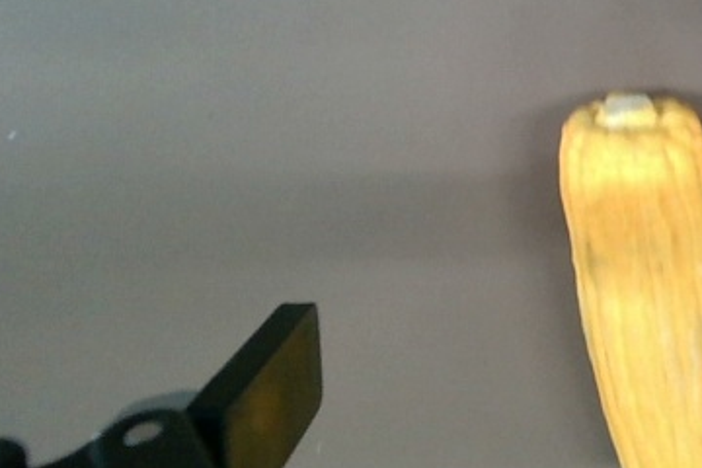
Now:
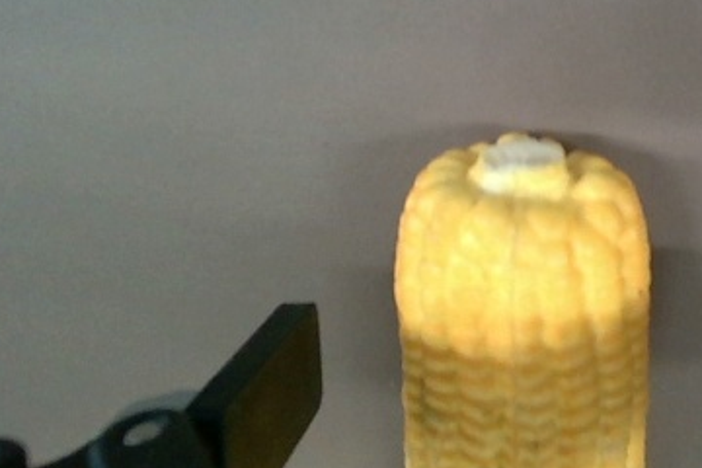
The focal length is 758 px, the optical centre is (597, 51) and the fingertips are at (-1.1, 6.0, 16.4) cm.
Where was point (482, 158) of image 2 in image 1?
[602, 111]
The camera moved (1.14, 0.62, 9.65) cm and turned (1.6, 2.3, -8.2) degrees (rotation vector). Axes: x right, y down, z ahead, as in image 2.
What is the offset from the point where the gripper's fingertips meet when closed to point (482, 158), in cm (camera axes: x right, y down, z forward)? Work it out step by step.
Same point in image 1: (602, 111)
Lens distortion: small
With the camera's turn undone = (602, 111) rotated by (-1.6, -2.3, 8.2) degrees = (561, 130)
Shift in x = 561 - 482 = 79 px
Pixels from centre = 561 - 597 = -36 px
Depth = (focal length * move right - pixels from centre * move ahead) / shift = (758 * 1.14 - (-36) * 9.65) / 79 = (864.12 - (-347.4)) / 79 = 1211.52 / 79 = 15.3 cm
Right of the camera = (x - centre x) * depth / focal length = (482 - 597) * 15.3 / 758 = -2.3 cm
Down from the camera = (y - centre y) * depth / focal length = (158 - 51) * 15.3 / 758 = 2.2 cm
Offset = (right, down, depth) - fingertips = (-2.3, 2.2, 15.3) - (-1.1, 6.0, 16.4) = (-1.2, -3.8, -1.1) cm
If I closed now, would that point be between the fingertips? no
